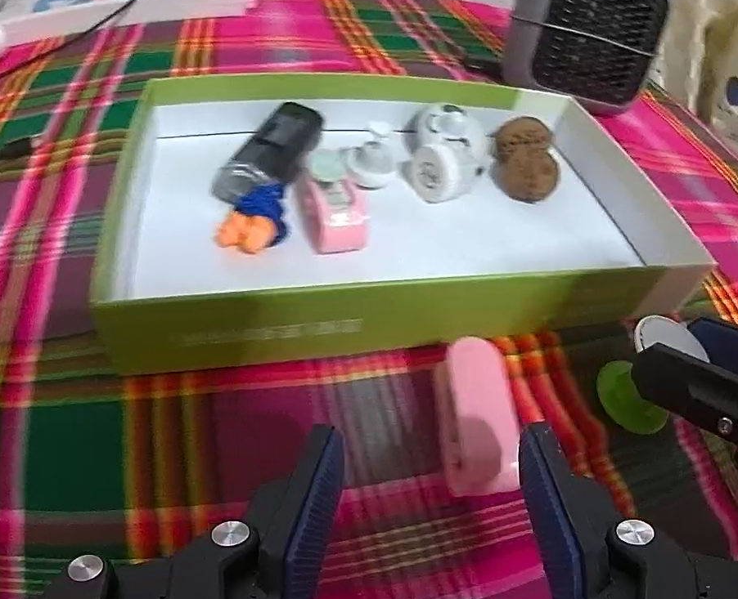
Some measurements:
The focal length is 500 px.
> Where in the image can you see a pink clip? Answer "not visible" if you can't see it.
column 477, row 426
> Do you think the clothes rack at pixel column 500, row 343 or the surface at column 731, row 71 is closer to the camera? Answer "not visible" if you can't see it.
not visible
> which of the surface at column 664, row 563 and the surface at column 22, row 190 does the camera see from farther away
The surface at column 22, row 190
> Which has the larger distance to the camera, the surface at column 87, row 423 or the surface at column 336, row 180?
The surface at column 336, row 180
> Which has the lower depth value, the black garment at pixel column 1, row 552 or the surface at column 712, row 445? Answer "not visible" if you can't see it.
not visible
